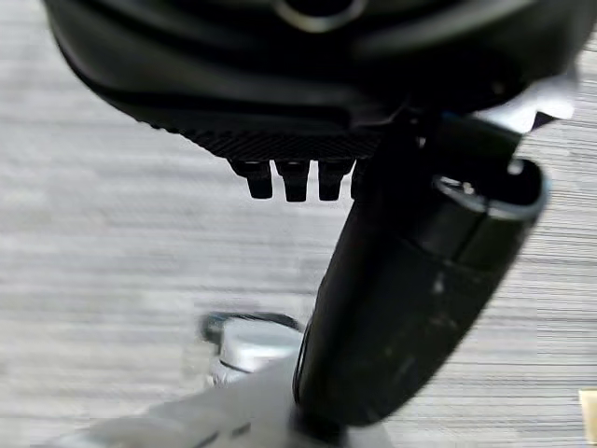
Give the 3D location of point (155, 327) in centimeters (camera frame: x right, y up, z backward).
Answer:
(-32.6, -19.0, -57.8)

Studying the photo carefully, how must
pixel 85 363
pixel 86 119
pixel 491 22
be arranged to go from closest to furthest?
pixel 491 22 → pixel 85 363 → pixel 86 119

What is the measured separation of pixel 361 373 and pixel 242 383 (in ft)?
0.40

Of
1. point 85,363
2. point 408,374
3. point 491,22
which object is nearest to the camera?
point 491,22

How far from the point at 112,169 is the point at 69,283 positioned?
10.49 inches

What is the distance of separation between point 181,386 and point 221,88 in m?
0.65

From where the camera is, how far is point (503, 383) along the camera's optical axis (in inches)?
24.76

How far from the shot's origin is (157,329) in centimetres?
57.7

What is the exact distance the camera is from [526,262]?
713mm

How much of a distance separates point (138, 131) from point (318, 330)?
811 mm

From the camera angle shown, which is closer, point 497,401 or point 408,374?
point 408,374

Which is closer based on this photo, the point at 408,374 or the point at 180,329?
the point at 408,374

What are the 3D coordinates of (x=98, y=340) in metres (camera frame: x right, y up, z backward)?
(-0.430, -0.211, -0.560)

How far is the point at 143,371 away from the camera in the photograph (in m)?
0.55

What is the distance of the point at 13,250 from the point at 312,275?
0.64 metres

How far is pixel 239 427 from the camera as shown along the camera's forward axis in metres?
0.11

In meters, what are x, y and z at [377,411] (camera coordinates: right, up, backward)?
(0.015, -0.043, -0.069)

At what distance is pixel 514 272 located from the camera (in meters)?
0.70

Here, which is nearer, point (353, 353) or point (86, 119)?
point (353, 353)

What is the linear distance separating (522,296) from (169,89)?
33.37 inches

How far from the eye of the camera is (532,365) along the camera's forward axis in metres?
0.65

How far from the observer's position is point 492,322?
663 millimetres

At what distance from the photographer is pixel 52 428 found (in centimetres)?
51.2
